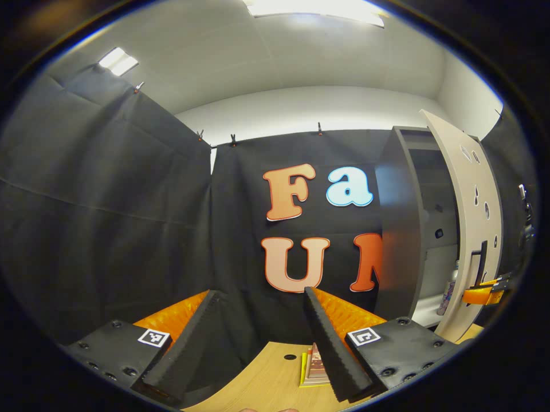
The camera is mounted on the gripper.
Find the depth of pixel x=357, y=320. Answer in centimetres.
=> 8.5 centimetres
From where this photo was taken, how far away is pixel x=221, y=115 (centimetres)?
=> 194.1 centimetres
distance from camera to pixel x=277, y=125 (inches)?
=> 69.4 inches
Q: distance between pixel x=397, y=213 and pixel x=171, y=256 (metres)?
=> 0.847 metres
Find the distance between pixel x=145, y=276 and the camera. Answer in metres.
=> 0.491 metres
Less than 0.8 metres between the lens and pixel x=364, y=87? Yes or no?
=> no
